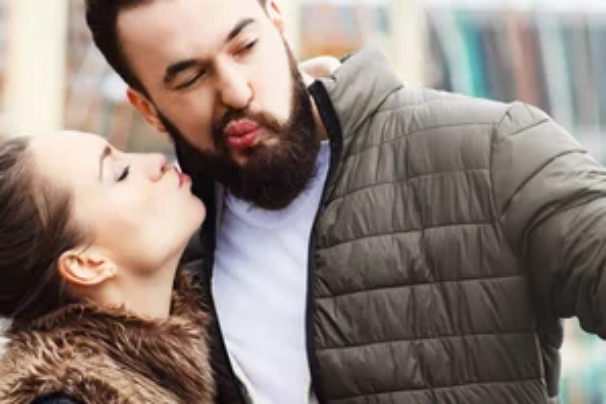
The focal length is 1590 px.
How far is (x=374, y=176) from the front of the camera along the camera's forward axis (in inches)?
70.4

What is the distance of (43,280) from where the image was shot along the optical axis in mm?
1886

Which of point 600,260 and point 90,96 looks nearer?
point 600,260

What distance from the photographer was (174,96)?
6.13ft

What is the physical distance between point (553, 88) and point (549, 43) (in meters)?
0.91

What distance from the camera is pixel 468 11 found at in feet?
43.8

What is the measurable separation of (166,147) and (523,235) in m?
5.88

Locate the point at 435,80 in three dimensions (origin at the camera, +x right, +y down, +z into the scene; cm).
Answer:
(123, -113, 1480)

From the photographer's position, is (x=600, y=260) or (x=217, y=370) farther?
(x=217, y=370)

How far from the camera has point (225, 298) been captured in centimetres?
193

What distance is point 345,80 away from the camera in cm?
185

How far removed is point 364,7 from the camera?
1077 cm

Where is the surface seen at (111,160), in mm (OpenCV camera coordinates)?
(-233, -51, 1942)

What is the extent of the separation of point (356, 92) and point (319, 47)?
9707 millimetres

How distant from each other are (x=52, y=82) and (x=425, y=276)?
14.2 feet

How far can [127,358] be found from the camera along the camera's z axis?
1.83 meters

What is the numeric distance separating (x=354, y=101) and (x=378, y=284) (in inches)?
9.1

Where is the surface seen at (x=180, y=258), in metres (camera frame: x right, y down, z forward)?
(-0.15, 0.07, 2.01)

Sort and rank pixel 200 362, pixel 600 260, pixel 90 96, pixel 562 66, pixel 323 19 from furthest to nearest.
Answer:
pixel 562 66
pixel 323 19
pixel 90 96
pixel 200 362
pixel 600 260

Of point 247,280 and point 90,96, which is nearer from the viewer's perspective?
point 247,280

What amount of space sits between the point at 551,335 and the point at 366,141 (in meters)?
0.31

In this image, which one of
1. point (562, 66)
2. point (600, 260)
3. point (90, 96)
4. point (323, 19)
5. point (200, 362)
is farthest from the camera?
point (562, 66)

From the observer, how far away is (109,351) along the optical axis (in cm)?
183
